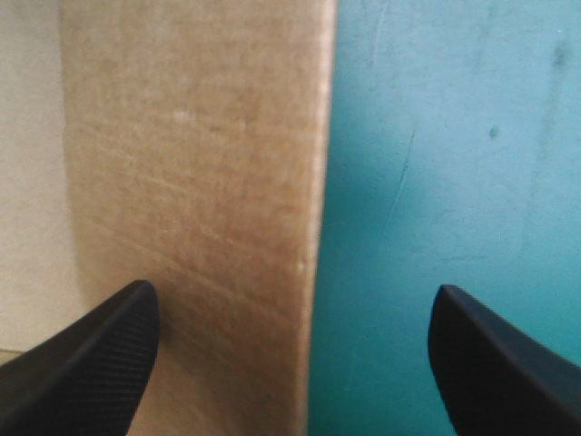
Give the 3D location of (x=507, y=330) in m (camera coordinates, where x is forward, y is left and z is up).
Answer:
(0.095, -0.046, -0.028)

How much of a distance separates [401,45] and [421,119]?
0.101 ft

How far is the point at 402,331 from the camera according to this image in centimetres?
20.6

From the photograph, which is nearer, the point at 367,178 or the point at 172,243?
the point at 172,243

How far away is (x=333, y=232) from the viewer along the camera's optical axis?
0.200 m

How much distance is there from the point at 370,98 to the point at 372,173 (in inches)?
1.24

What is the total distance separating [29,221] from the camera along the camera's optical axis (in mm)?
210

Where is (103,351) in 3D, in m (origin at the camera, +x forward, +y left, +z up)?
(0.090, 0.037, -0.031)

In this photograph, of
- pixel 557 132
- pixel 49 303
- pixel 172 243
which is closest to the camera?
pixel 172 243

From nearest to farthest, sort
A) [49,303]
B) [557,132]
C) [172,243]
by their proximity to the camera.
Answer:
[172,243] < [557,132] < [49,303]

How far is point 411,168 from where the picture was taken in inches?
7.55

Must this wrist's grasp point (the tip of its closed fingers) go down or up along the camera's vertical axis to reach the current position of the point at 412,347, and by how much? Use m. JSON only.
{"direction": "down", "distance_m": 0.037}

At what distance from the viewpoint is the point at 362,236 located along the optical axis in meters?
0.199

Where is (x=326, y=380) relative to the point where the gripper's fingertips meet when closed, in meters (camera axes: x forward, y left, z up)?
(0.092, -0.016, -0.055)

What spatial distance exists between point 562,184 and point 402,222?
0.066 m

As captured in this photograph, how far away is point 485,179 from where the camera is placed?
0.190m

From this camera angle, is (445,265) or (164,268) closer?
(164,268)

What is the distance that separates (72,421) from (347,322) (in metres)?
0.146

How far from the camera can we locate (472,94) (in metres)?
0.184

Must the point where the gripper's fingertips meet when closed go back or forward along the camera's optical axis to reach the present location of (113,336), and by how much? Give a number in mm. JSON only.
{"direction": "back", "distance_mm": 27}

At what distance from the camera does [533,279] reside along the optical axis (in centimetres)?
19.6

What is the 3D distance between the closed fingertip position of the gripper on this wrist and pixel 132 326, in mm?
42

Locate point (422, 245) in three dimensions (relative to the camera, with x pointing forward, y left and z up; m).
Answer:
(0.198, -0.059, -0.022)

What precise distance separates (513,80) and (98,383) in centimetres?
17.9

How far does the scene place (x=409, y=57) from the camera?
0.184 m

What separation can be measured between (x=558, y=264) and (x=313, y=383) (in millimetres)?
122
